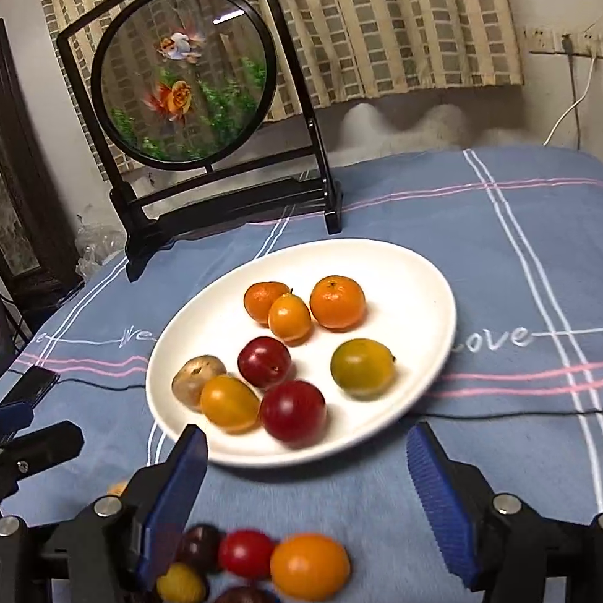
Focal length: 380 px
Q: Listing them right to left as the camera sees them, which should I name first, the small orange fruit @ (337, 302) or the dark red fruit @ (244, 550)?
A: The small orange fruit.
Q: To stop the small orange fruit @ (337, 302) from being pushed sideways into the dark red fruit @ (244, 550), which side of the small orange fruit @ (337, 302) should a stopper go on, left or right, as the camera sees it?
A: Left.
